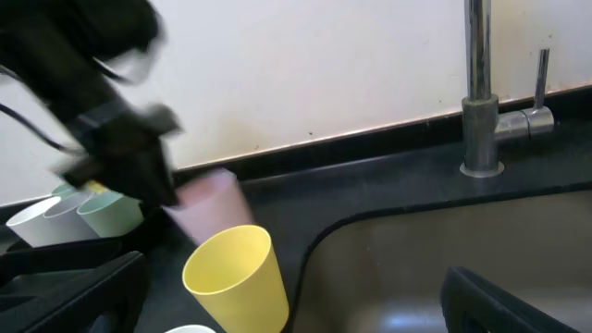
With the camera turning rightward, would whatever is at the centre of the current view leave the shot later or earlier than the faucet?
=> earlier
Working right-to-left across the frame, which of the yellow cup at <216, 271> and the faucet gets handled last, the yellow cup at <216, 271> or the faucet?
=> the yellow cup
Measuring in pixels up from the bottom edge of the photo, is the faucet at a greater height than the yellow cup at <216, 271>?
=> yes
